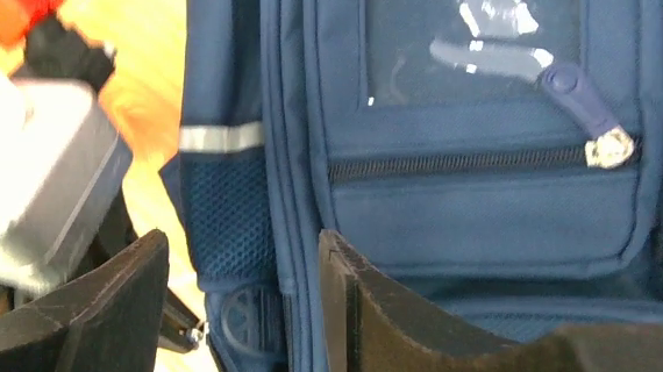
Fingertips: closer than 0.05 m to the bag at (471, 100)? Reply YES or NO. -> NO.
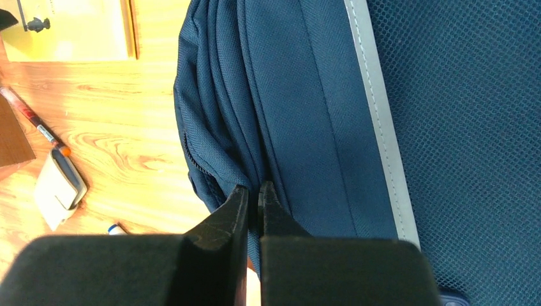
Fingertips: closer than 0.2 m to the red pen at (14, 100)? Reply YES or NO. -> NO.
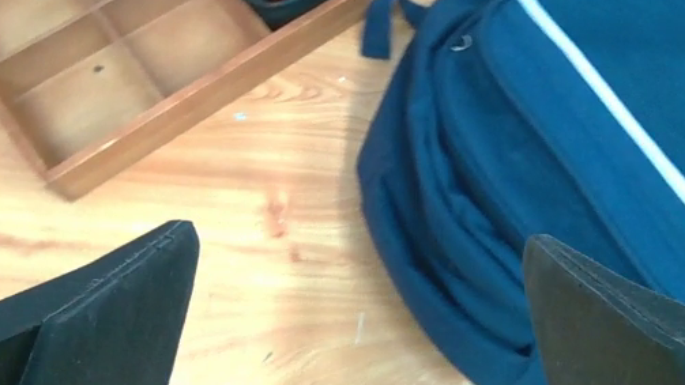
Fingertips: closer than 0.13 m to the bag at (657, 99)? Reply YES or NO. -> NO.
